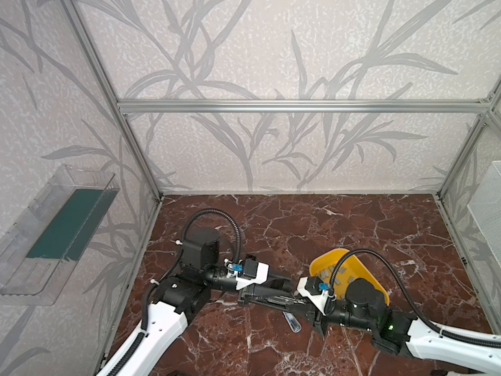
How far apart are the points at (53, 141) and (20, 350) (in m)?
0.480
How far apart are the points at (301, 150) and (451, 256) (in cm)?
65.7
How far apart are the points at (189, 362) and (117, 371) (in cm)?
43.6
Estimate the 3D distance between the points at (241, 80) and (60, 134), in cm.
50.9
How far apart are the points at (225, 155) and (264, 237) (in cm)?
34.6
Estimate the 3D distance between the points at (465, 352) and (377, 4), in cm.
82.7
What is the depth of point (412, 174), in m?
1.228
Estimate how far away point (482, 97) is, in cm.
96.4
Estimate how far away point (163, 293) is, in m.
0.535
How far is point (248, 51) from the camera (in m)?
0.861
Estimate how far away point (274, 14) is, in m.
0.787
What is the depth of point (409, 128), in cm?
106.3
